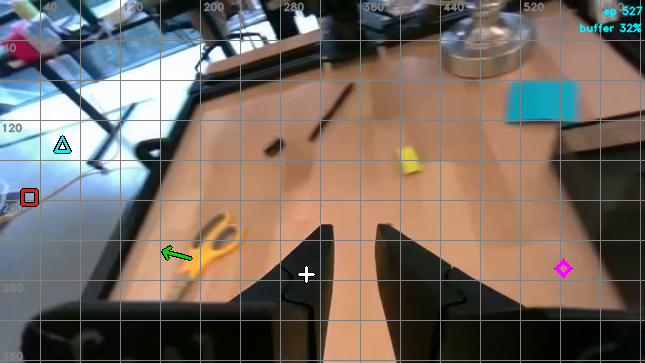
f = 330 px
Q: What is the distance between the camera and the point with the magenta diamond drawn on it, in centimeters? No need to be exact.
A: About 29 centimeters.
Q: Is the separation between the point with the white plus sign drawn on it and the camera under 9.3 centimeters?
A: Yes
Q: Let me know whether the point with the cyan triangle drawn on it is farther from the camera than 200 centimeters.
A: Yes
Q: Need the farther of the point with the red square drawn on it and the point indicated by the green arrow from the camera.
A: The point with the red square drawn on it is the more distant one.
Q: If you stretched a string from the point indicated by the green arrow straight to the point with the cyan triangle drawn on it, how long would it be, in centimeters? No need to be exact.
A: Close to 335 centimeters.
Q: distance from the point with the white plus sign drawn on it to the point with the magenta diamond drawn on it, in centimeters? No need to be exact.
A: Roughly 32 centimeters in a straight line.
